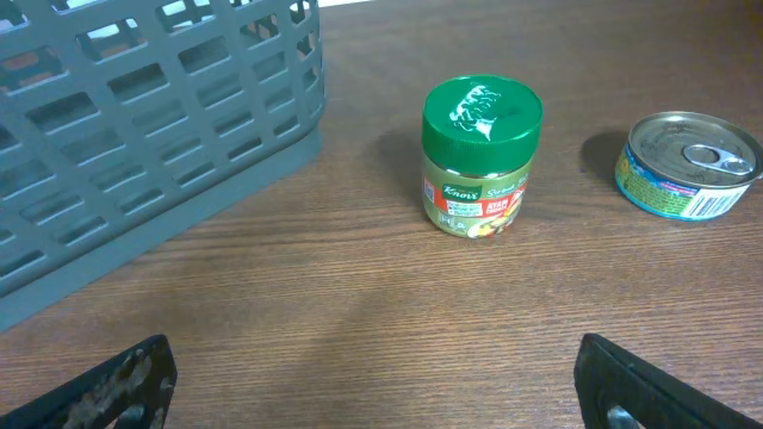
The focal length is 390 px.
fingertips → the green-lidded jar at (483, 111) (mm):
163
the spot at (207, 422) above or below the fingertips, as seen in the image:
below
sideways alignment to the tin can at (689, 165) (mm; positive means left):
-199
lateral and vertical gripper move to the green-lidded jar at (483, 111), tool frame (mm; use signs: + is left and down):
(-58, -33)
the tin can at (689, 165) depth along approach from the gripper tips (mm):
166
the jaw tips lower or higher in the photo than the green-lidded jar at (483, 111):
lower
